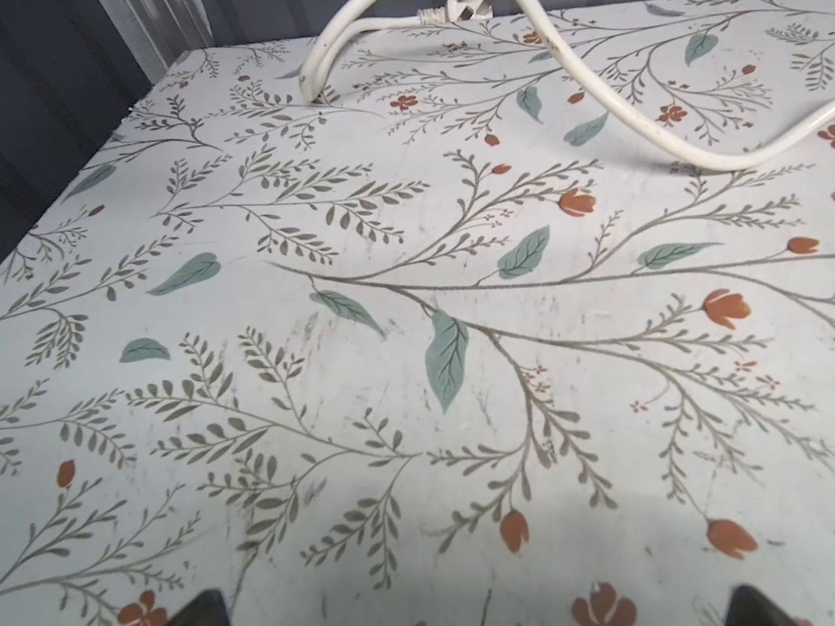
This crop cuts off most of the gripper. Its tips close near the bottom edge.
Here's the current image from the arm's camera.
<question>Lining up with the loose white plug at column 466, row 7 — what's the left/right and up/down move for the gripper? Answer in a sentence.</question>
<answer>Adjust 2 millimeters left and 119 millimeters up.</answer>
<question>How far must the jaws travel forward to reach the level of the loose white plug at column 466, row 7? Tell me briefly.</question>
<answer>Around 328 millimeters to go.</answer>
